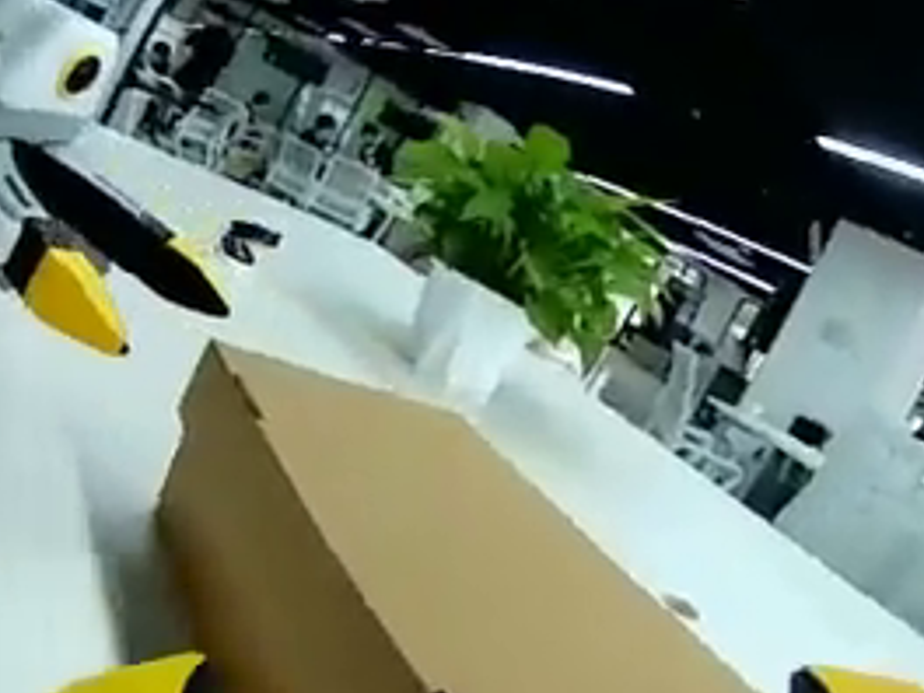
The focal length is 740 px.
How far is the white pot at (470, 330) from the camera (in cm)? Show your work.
Actual span ≈ 13.6 cm
Opposite edges: (414, 316), (510, 367)
Span in the image = sqrt((510 - 414)^2 + (367 - 316)^2) = 109 px
Distance = focal length * actual span / span in the image = 740 * 13.6 / 109 = 92.3 cm
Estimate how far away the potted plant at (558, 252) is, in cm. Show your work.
Actual span ≈ 28.2 cm
Opposite edges: (434, 265), (660, 243)
Span in the image = sqrt((660 - 434)^2 + (265 - 243)^2) = 227 px
Distance = focal length * actual span / span in the image = 740 * 28.2 / 227 = 91.9 cm
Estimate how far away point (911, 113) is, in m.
3.187
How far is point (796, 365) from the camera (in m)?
5.100
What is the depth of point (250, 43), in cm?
564.4
